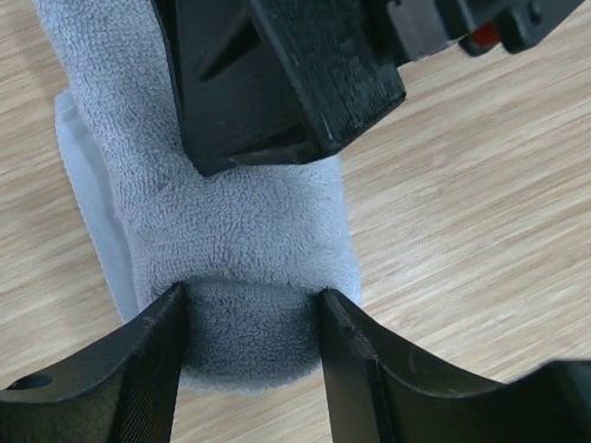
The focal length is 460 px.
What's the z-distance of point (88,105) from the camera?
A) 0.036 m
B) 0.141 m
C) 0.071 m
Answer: B)
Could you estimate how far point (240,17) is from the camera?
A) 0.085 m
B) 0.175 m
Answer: A)
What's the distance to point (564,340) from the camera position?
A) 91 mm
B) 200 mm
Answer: B)
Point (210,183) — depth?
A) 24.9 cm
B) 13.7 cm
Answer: B)
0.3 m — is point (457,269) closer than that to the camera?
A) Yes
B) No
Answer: A)
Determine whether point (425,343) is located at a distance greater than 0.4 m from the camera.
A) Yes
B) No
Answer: B)
